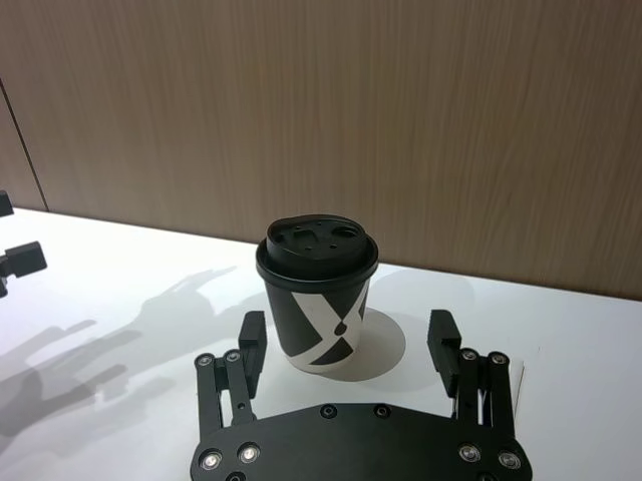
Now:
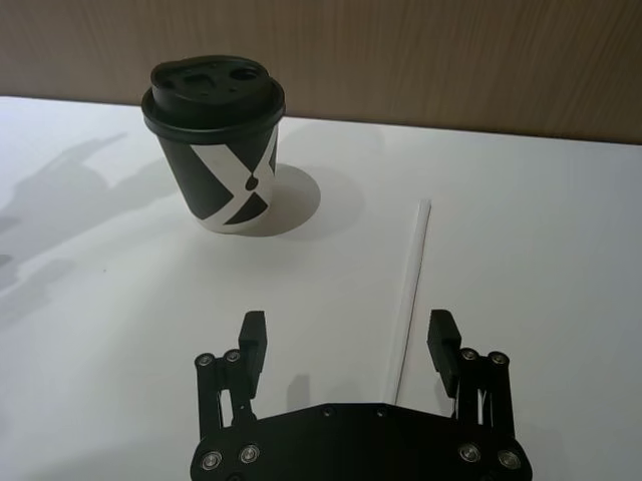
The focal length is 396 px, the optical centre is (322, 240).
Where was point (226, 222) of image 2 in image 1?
[312, 362]
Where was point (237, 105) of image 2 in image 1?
[335, 261]
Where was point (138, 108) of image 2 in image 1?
[253, 249]
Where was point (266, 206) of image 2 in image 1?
[351, 351]
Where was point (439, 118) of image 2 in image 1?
[534, 275]
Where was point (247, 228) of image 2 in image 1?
[331, 370]
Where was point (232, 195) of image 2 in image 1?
[321, 338]
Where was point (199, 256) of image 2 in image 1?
[282, 392]
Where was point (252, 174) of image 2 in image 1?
[342, 321]
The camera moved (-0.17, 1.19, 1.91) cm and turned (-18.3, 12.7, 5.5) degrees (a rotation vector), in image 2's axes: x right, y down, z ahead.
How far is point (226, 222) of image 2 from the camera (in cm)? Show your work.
Match in image 1: (312, 362)
Lens distortion: small
Without the rotation = (312, 362) rotated by (18.3, -12.7, -5.5) degrees = (230, 238)
Disparity in y = 238 - 222 = 16 px
Pixels from centre = 238 - 240 = -2 px
Depth = (focal length * move down - pixels from centre * move ahead) / disparity = (396 * 1.19 - (-2) * 1.91) / 16 = (471.24 - (-3.82)) / 16 = 475.06 / 16 = 29.7 cm
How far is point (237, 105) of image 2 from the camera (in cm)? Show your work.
Match in image 1: (335, 261)
Lens distortion: small
Without the rotation = (335, 261) rotated by (18.3, -12.7, -5.5) degrees = (240, 134)
Disparity in y = 134 - 105 = 29 px
Pixels from centre = 134 - 240 = -106 px
Depth = (focal length * move down - pixels from centre * move ahead) / disparity = (396 * 1.19 - (-106) * 1.91) / 29 = (471.24 - (-202.46)) / 29 = 673.7 / 29 = 23.2 cm
